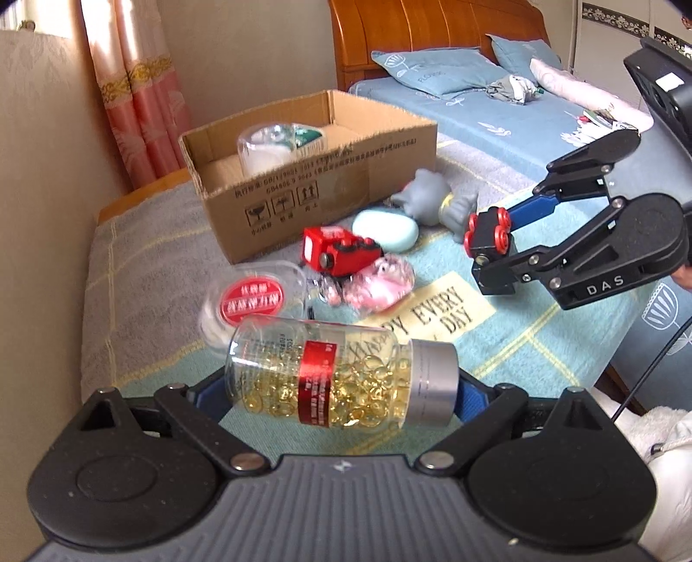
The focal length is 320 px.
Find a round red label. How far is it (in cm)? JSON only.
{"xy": [253, 295], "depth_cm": 20.5}
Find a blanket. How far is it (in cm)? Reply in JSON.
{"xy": [155, 258], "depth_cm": 29.4}
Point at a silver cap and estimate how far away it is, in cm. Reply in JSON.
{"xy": [433, 359], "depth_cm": 11.6}
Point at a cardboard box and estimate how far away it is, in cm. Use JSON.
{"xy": [376, 149], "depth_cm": 28.1}
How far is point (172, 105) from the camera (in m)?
0.797
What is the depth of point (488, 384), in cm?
18.9
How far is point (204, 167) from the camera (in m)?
0.413
